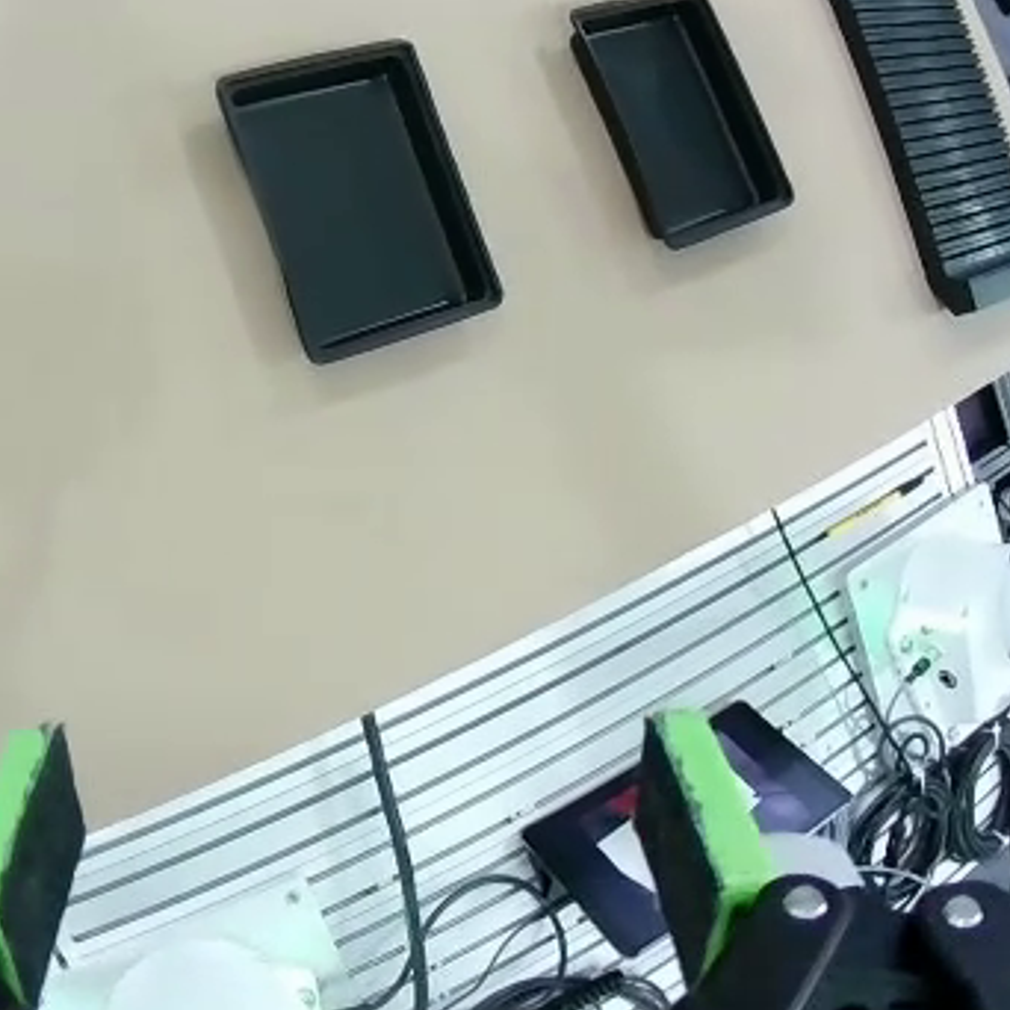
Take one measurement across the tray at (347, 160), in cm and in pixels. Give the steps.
Real span ~ 13.1 cm
Edge pixels: (267, 225), (454, 160)
Apparent span = sqrt((454 - 267)**2 + (225 - 160)**2) = 198 px
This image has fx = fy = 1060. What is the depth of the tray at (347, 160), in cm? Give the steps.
Distance from the camera = focal length * real span / apparent span = 1060 * 13.1 / 198 = 70.1 cm
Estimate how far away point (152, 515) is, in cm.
61.8
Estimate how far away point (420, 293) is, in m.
0.691
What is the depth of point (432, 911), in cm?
78.4
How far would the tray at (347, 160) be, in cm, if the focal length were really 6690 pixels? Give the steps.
Distance from the camera = focal length * real span / apparent span = 6690 * 13.1 / 198 = 442.6 cm
